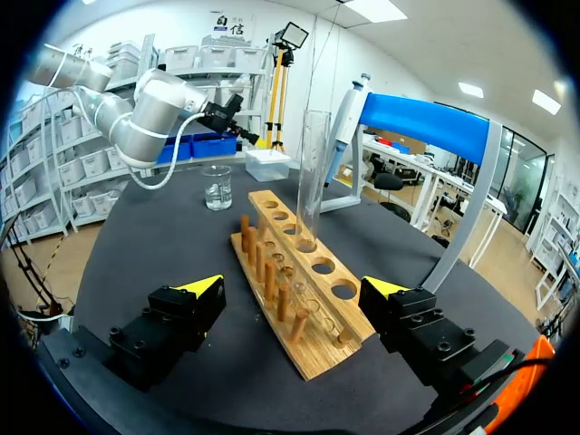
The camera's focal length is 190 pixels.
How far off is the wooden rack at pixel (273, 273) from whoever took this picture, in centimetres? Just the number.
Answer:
18.1
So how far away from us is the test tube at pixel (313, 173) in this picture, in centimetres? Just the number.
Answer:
15.4
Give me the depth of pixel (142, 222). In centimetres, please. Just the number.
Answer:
31.4
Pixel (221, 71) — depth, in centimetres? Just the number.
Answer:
125.1
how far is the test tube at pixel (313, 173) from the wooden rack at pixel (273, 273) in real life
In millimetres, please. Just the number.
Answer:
102
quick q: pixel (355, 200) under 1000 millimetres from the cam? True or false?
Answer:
True
